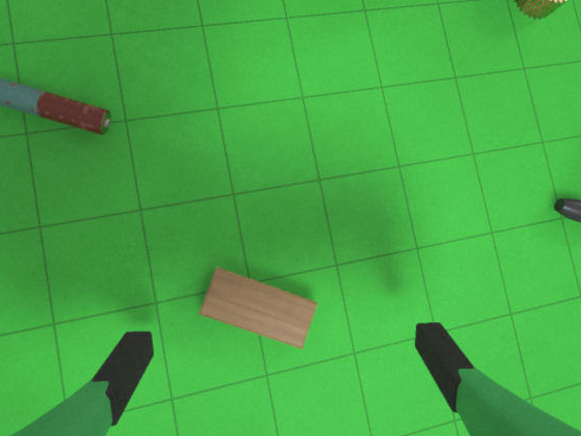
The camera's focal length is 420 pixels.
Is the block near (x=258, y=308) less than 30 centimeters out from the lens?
Yes.
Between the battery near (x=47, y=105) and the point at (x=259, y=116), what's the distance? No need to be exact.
About 8 centimeters.
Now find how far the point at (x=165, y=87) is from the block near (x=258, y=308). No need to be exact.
About 10 centimeters.
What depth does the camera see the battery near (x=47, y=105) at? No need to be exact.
About 16 centimeters.
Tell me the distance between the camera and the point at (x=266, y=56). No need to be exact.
About 19 centimeters.
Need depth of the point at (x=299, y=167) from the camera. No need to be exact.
About 19 centimeters.
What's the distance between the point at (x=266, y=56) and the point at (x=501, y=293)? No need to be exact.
About 15 centimeters.
